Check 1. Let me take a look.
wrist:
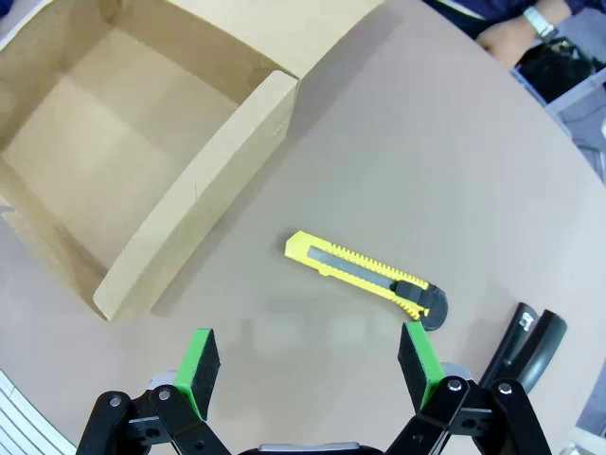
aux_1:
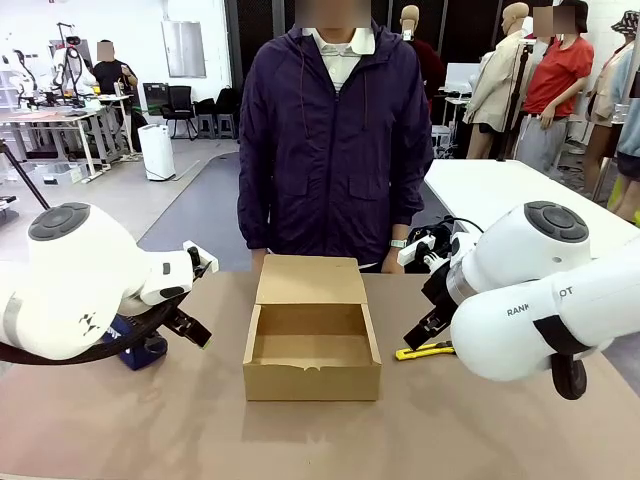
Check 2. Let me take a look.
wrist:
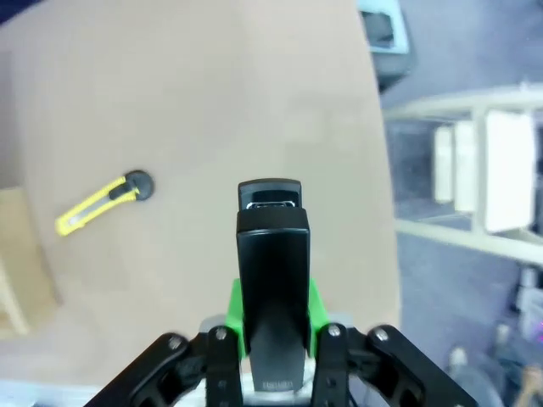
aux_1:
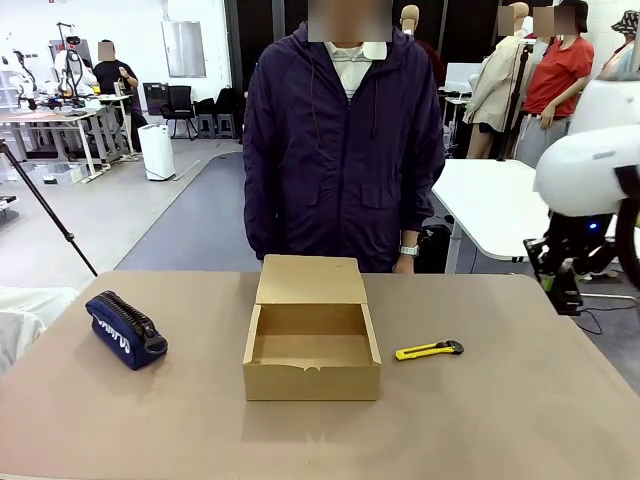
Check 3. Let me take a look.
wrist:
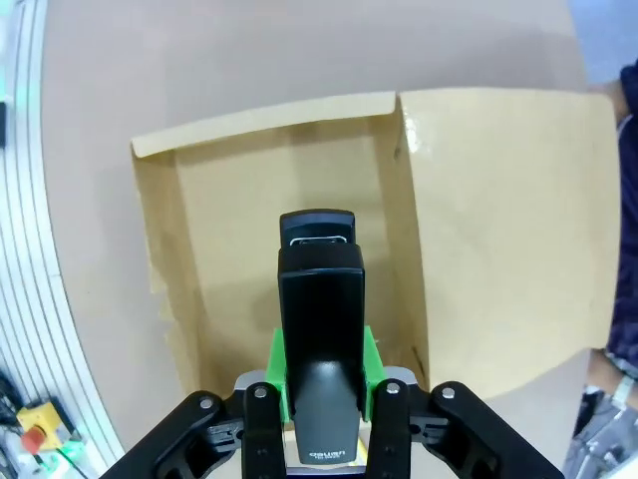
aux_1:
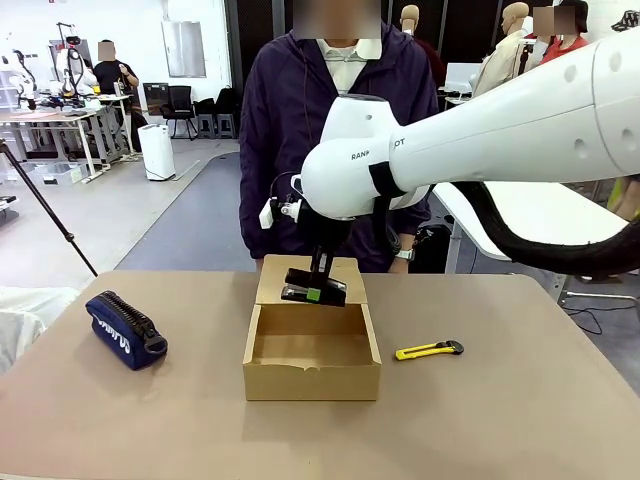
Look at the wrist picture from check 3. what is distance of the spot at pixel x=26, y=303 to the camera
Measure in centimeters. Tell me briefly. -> Its depth is about 44.4 centimeters.
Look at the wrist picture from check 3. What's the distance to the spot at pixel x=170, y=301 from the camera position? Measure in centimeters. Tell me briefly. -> Depth: 24.5 centimeters.
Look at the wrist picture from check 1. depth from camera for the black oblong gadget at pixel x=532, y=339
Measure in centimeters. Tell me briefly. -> About 24.8 centimeters.
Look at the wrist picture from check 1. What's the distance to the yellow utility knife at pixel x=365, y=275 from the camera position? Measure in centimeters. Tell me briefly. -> The camera is 26.8 centimeters from the yellow utility knife at pixel x=365, y=275.
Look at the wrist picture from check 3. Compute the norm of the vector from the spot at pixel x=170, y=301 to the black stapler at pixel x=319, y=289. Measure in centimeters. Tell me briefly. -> About 17.6 centimeters.
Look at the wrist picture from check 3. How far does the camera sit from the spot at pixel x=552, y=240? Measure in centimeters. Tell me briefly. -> That's 24.6 centimeters.
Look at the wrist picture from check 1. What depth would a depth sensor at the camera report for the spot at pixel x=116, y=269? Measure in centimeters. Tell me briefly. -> Roughly 16.3 centimeters.
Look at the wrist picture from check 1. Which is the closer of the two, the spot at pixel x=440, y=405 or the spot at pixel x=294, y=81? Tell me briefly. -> Pretty sure it's the spot at pixel x=440, y=405.
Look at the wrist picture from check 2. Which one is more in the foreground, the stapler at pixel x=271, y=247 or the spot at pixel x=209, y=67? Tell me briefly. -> Pretty sure it's the stapler at pixel x=271, y=247.
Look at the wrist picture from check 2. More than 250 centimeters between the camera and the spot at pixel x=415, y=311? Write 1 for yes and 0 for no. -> 0
